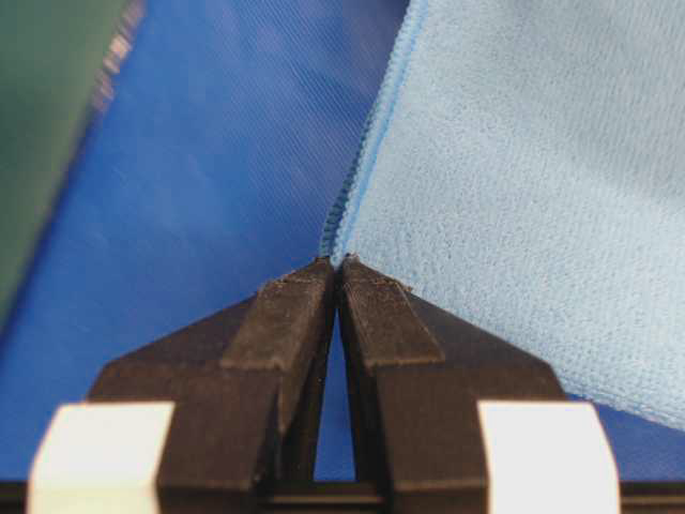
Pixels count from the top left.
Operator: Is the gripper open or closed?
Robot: Closed, or very nearly so
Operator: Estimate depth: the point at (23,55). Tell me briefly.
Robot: Looks like 226 millimeters.
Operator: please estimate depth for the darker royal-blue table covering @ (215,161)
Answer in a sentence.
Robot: Its depth is about 205 millimeters.
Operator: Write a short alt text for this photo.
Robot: A dark two-fingered gripper at the corner of a light blue cloth on a deeper blue surface.
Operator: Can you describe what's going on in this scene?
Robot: Two dark gripper fingers with white patches reach in from the bottom, with their tips meeting at the corner of a light blue cloth. The cloth lies over a smooth, deeper blue surface, and a blurry dark green area fills the upper left.
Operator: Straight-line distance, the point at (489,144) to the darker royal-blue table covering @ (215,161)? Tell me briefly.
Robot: approx 81 millimeters
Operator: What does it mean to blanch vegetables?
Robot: Boil them briefly, then cool them quickly
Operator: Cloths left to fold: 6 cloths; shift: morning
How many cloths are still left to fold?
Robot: 6 cloths
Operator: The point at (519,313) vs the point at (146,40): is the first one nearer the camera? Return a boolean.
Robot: true
